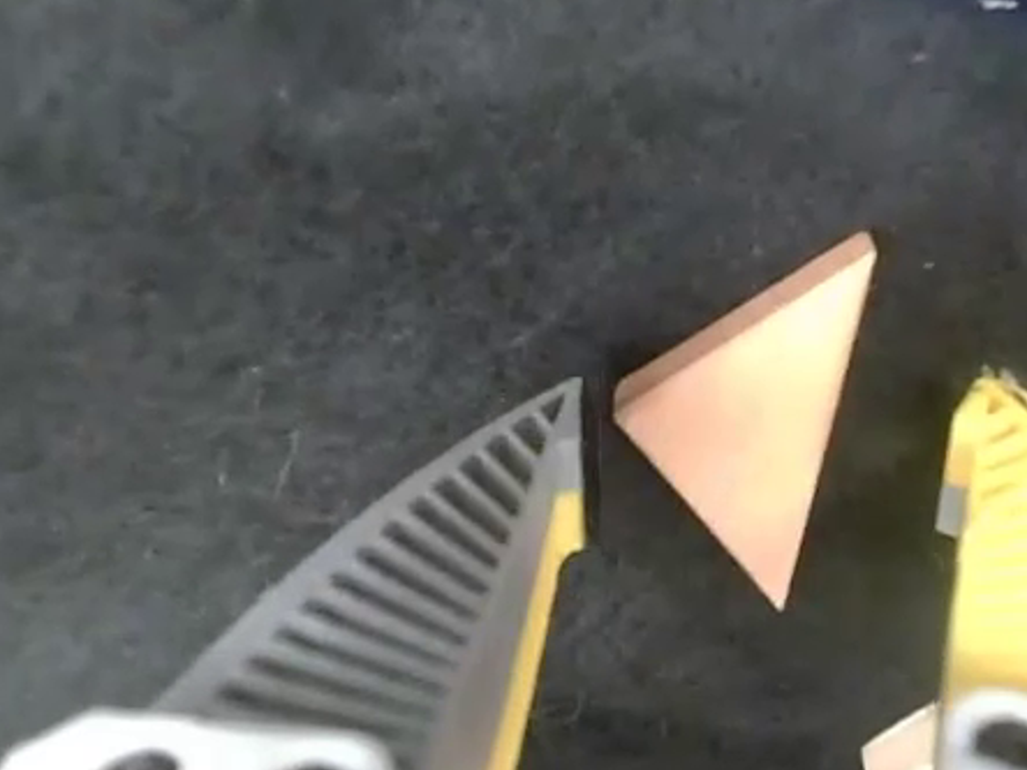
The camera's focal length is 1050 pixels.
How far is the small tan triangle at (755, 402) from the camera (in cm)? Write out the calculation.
Real size ≈ 2.4 cm
Opposite edges: (637, 371), (832, 423)
Size in pixels = sqrt((832 - 637)^2 + (423 - 371)^2) = 202 px
Distance = focal length * real size / size in pixels = 1050 * 2.4 / 202 = 12.5 cm
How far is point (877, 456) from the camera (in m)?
0.129
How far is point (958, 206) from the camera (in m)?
0.113
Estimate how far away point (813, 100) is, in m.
0.108
